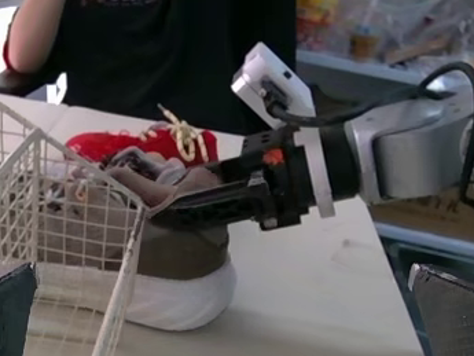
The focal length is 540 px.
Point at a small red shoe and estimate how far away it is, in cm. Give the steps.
Location: (175, 139)
Edges: (86, 133), (216, 139)
Size in pixels = √((216 − 86)² + (139 − 133)²) = 130 px
Real size ≈ 13.6 cm
Depth = focal length × real size ÷ size in pixels = 540 × 13.6 ÷ 130 = 56.5 cm
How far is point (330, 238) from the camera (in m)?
0.539
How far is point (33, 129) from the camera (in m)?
0.292
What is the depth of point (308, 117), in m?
0.336
